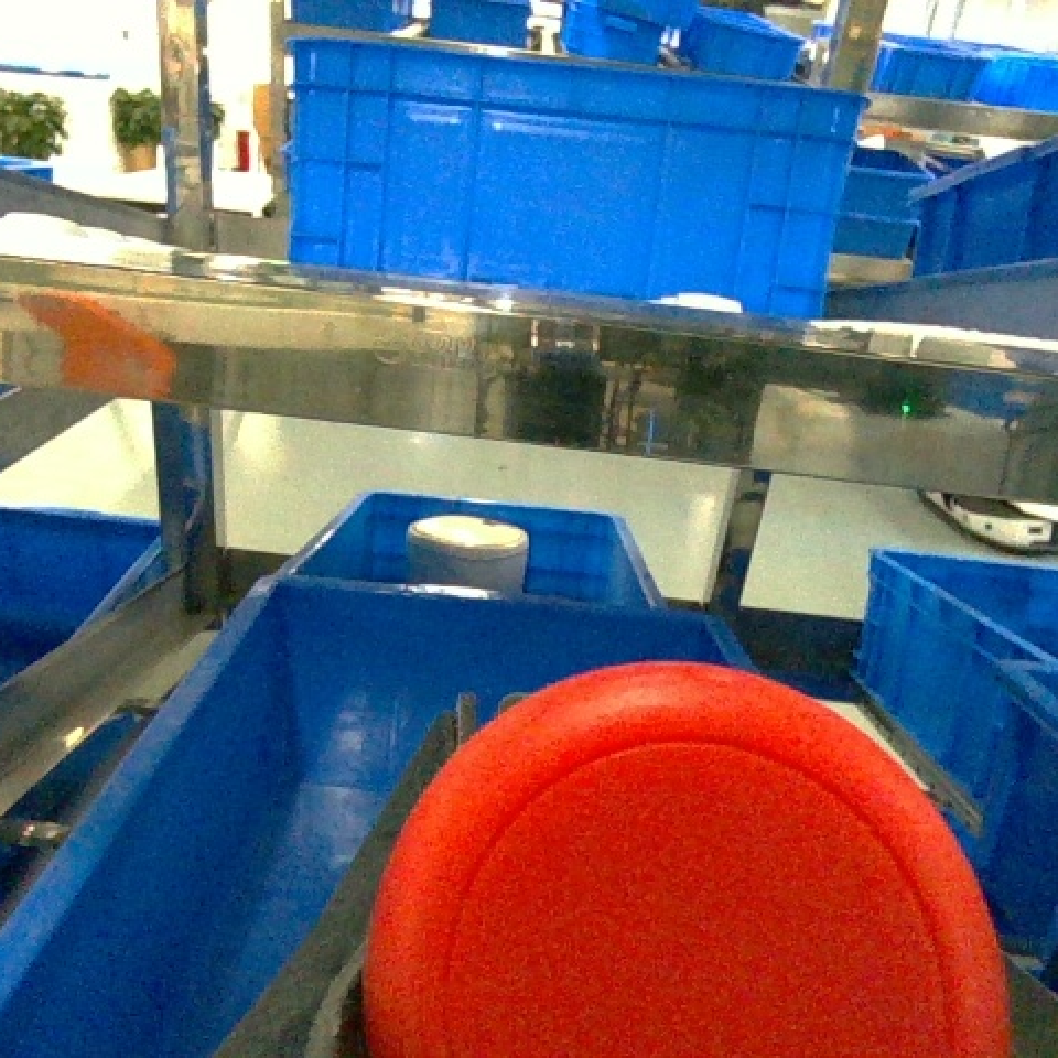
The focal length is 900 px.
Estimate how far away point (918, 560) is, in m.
1.097
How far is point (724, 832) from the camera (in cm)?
6.7
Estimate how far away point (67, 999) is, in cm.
32.8
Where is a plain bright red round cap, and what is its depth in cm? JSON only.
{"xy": [695, 884], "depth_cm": 6.0}
